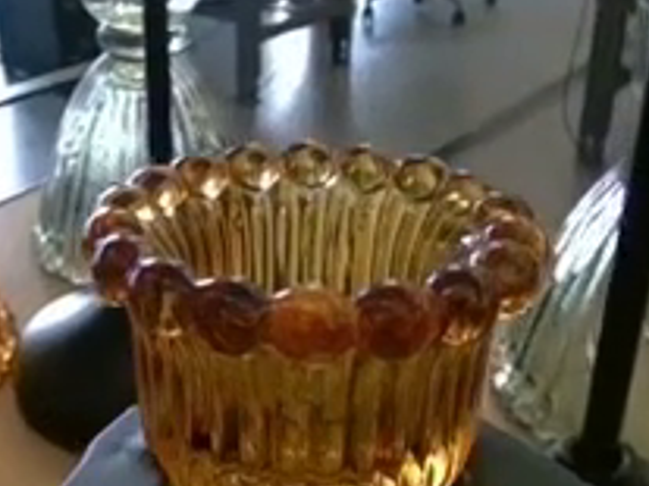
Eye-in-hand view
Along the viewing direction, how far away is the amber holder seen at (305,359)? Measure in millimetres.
74 millimetres
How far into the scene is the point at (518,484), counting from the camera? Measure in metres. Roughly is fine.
0.09 metres
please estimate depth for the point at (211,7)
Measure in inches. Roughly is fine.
137 inches
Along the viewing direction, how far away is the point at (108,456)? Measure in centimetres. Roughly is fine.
9 centimetres
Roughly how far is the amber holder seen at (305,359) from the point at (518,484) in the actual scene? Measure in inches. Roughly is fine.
1 inch
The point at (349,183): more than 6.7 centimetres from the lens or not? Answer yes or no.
Yes
